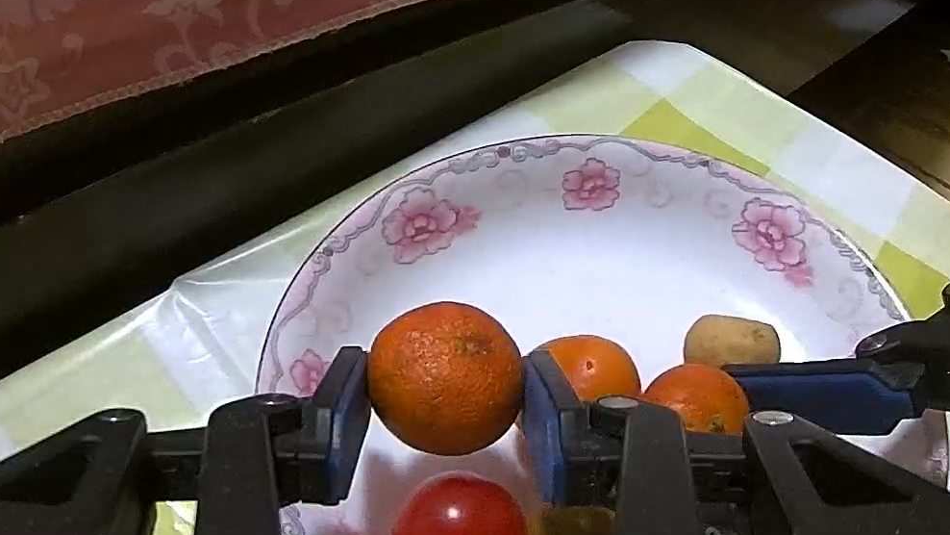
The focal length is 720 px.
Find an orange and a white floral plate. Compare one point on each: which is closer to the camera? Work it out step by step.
Orange: at (442, 367), depth ≈ 13.6 cm
White floral plate: at (613, 237), depth ≈ 23.0 cm
Compare the depths: 13.6 < 23.0
Closer: orange
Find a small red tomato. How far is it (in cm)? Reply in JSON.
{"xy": [459, 519], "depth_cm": 13.9}
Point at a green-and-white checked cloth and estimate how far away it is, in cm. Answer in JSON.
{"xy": [181, 354], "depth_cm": 19.9}
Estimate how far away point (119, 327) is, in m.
0.202
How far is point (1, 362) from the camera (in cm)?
19.4
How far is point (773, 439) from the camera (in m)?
0.087
